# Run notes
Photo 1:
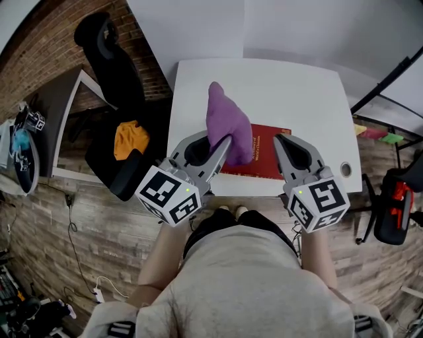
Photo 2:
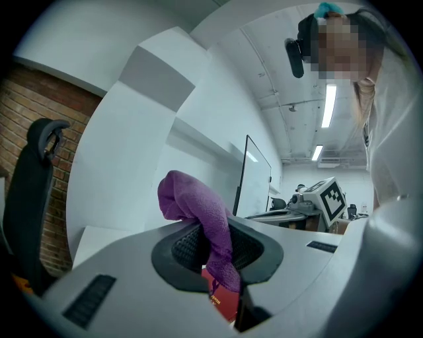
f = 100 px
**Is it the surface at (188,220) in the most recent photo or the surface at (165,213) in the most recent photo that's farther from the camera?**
The surface at (165,213) in the most recent photo.

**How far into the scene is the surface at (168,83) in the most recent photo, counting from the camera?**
Approx. 417 mm.

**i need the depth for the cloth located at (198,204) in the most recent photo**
Approx. 74 mm.

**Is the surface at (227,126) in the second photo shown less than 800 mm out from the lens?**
No.

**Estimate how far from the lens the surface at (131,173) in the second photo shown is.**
Approx. 397 mm.

